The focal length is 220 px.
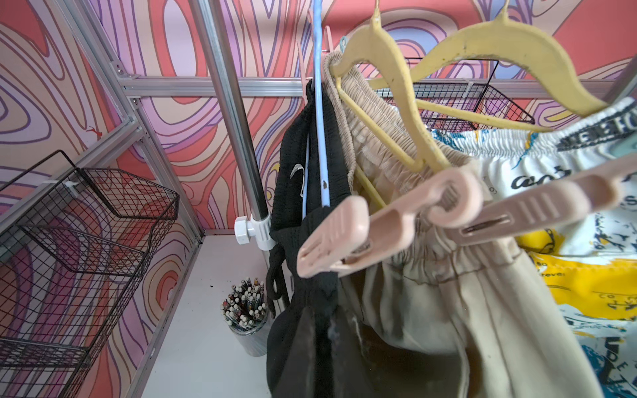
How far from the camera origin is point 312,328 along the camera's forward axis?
3.13 inches

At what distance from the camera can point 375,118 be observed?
183mm

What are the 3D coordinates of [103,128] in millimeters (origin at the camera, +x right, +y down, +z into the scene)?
(-444, -129, 454)

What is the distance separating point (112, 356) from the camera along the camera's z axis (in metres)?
0.470

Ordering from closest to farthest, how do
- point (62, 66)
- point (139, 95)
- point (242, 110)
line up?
point (242, 110) < point (62, 66) < point (139, 95)

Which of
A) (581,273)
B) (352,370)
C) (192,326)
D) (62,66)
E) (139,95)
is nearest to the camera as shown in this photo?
(352,370)

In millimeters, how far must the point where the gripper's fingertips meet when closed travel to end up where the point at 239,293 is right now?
399

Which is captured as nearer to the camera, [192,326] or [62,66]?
[62,66]

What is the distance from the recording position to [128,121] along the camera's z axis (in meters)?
0.501

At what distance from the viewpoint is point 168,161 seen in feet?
2.009

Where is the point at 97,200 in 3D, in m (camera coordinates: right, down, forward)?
(-0.424, 0.008, 0.422)

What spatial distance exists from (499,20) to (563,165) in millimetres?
108

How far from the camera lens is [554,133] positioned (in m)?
0.161

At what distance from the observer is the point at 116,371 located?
48.0 centimetres

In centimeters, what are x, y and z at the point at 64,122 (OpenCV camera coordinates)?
(-44.0, -11.8, 38.1)

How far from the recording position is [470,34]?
0.171 meters

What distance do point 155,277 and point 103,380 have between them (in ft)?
0.678

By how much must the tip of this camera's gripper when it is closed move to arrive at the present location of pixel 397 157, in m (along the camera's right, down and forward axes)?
(0.057, -0.077, 0.067)

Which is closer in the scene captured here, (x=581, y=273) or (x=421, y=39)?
(x=581, y=273)

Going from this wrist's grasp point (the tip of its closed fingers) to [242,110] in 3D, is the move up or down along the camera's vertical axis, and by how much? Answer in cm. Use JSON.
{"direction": "up", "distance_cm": 12.0}

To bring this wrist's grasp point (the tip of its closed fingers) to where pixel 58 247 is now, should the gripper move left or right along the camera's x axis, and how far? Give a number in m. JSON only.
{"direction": "left", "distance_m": 0.423}

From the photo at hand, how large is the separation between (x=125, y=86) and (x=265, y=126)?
0.294 meters

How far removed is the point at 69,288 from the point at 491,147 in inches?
24.88

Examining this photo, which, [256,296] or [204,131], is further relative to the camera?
[204,131]

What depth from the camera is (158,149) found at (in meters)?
0.578

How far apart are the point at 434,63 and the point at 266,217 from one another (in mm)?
226

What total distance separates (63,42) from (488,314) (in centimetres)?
65.8
